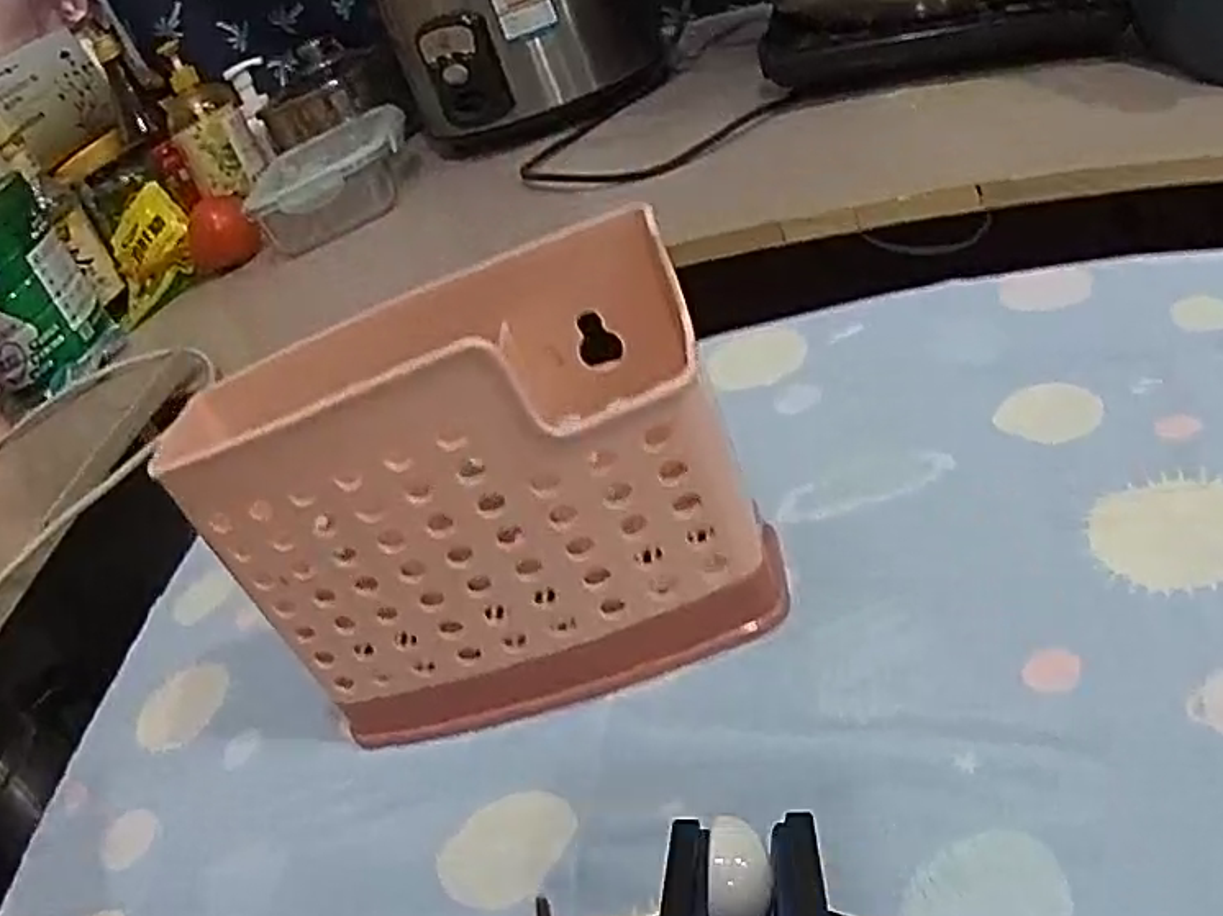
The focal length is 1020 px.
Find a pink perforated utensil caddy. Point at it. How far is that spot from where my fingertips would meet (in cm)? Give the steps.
Where the fingertips would meet: at (753, 883), depth ≈ 12.9 cm
Pink perforated utensil caddy: at (477, 497), depth ≈ 31.4 cm
Forward = object depth - fingertip depth = 31.4 - 12.9 = 18.5 cm
Right of the fingertips ≈ -8.6 cm
Down from the fingertips ≈ -7.0 cm
Distance = √(forward² + right² + down²) = √(18.5² + (-8.6)² + (-7.0)²) = 21.6 cm
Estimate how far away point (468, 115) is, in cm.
80.1
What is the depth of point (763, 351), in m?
0.517
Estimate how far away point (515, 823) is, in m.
0.339
